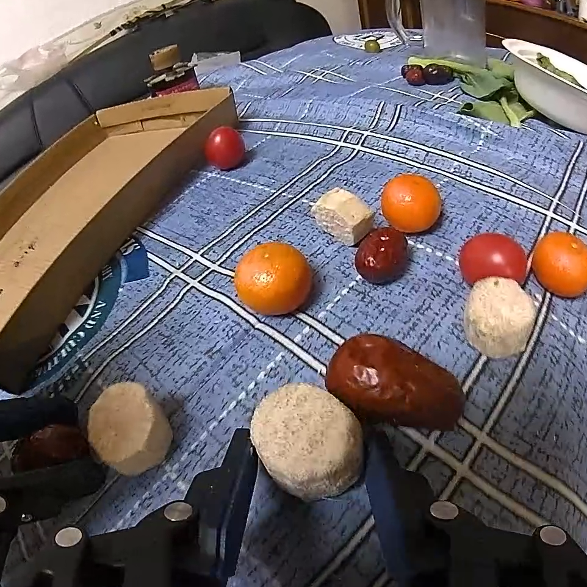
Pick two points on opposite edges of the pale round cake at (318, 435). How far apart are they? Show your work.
True size ≈ 3.0 cm
Edge pixels: (263, 463), (356, 418)
Size in the image = √((356 − 263)² + (463 − 418)²) = 103 px
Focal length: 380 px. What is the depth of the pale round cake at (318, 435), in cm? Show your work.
Depth = focal length × true size ÷ size in the image = 380 × 3.0 ÷ 103 = 11.1 cm
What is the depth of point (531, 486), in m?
0.110
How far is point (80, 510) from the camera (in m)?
0.128
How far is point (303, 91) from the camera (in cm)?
33.9
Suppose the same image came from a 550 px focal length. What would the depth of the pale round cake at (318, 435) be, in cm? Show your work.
Depth = focal length × true size ÷ size in the image = 550 × 3.0 ÷ 103 = 16.0 cm
